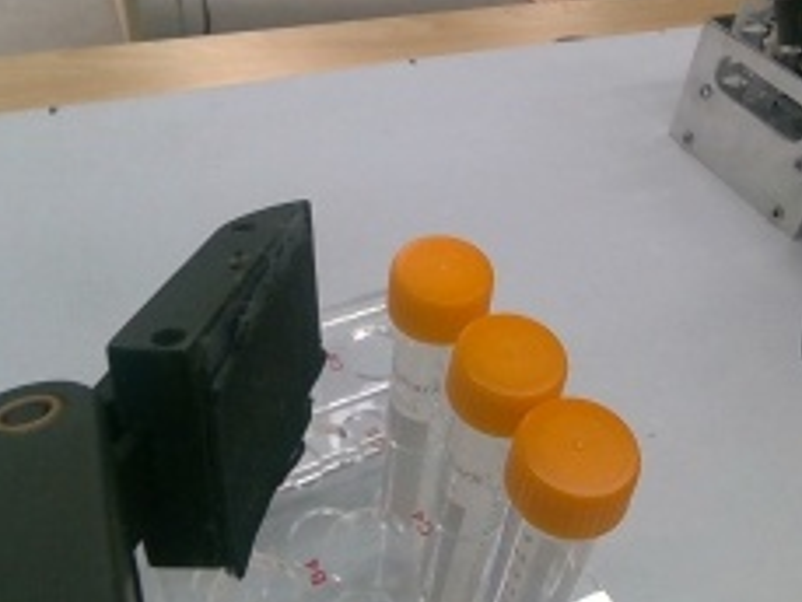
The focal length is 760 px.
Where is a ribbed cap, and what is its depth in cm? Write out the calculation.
Position in the image: (572, 474)
Edges: (550, 534), (593, 405)
Span in pixels = sqrt((593 - 550)**2 + (534 - 405)**2) = 136 px
Actual span ~ 2.2 cm
Depth = focal length * actual span / span in pixels = 760 * 2.2 / 136 = 12.3 cm
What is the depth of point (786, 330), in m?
0.329
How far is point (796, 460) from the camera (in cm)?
27.7
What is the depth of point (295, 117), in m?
0.406
